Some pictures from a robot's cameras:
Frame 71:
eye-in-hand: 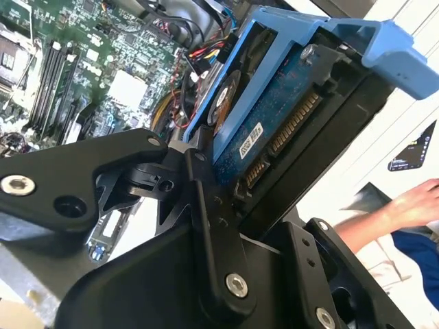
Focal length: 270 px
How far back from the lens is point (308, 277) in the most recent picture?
8.1 centimeters
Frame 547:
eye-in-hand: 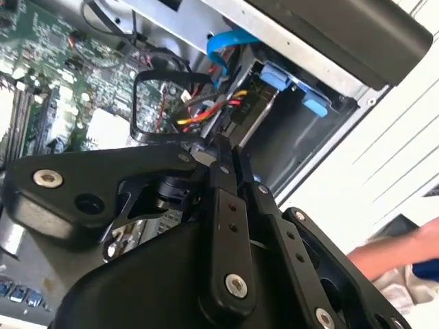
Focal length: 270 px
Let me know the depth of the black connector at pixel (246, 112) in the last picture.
18.1 centimeters
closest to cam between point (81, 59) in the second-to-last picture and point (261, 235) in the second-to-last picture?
point (261, 235) in the second-to-last picture
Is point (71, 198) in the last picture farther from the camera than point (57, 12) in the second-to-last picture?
no
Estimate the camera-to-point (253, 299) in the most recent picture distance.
6.5 centimeters
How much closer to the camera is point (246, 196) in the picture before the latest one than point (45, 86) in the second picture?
20.7 centimeters
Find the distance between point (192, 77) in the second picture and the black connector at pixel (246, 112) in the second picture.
13.7 centimeters
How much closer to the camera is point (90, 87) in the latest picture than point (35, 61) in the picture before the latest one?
5.9 centimeters
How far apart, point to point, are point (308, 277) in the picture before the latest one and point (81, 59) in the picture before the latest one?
40.4 centimeters
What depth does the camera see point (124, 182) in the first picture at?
10.2 centimeters
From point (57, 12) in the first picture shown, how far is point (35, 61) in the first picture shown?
7.5 centimeters
